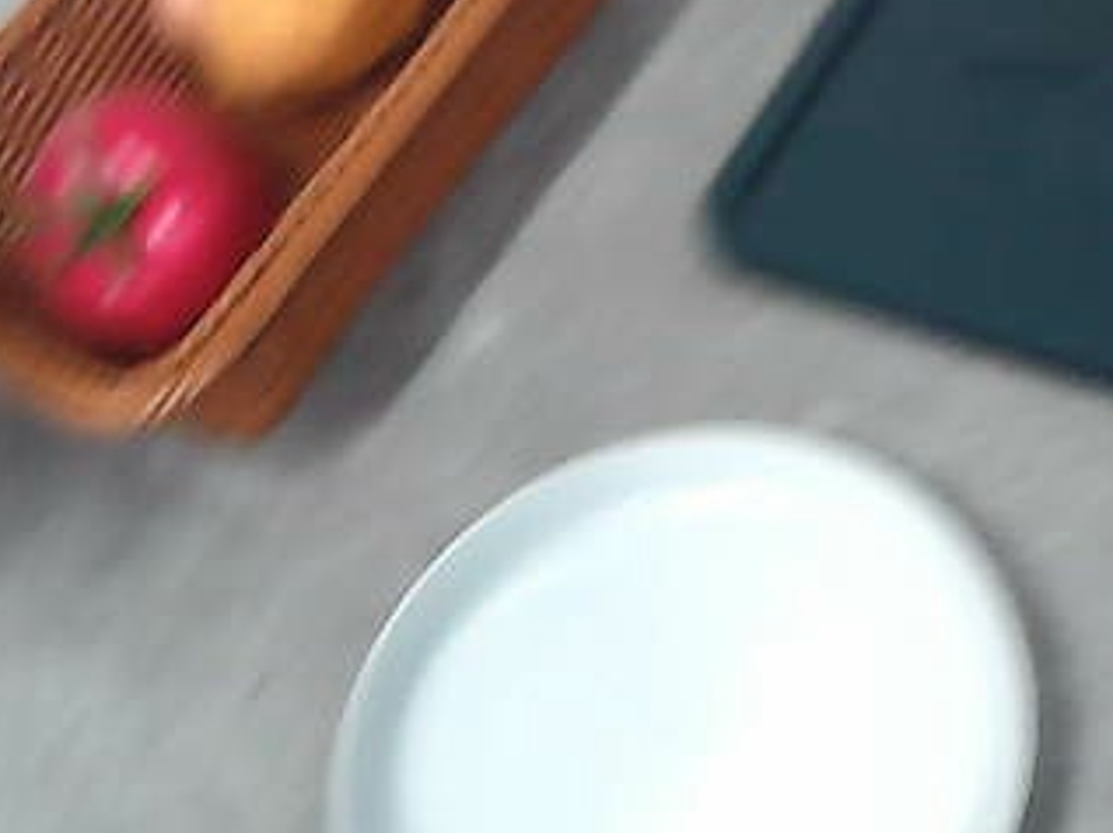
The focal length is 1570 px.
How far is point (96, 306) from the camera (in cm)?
51.8
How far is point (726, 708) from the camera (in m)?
0.417
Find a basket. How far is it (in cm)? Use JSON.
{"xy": [372, 155], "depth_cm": 47.3}
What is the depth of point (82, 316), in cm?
52.7
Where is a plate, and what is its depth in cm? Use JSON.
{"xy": [701, 712], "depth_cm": 41.9}
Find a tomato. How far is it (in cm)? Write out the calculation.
Pixel: (148, 197)
Opposite edges: (52, 313), (214, 115)
Apparent span = √((214 - 52)² + (313 - 115)²) = 256 px
True span ≈ 8.5 cm
Distance = focal length · true span / apparent span = 1570 · 8.5 / 256 = 52.1 cm
